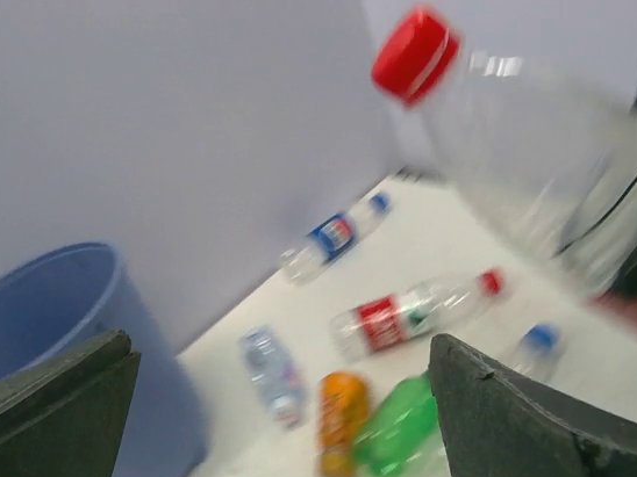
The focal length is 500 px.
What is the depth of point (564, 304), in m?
0.625
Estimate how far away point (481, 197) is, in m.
0.200
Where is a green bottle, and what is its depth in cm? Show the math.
Pixel: (402, 423)
Edge pixels: (379, 407), (422, 440)
Size in the image = sqrt((422 - 379)^2 + (440 - 407)^2) = 54 px
True size: about 5.4 cm
Depth = focal length * true size / size in the image = 500 * 5.4 / 54 = 50.0 cm
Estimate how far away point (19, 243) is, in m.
0.633
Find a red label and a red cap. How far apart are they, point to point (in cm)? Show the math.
Red label: at (379, 312), depth: about 64.3 cm
Red cap: at (416, 55), depth: about 17.3 cm
Gap across the image: about 13.2 cm
Depth gap = 64.3 - 17.3 = 47.0 cm
Total distance = sqrt(gap across the image^2 + depth gap^2) = sqrt(13.2^2 + 47.0^2) = 48.8 cm
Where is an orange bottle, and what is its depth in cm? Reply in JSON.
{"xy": [344, 399], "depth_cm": 55.9}
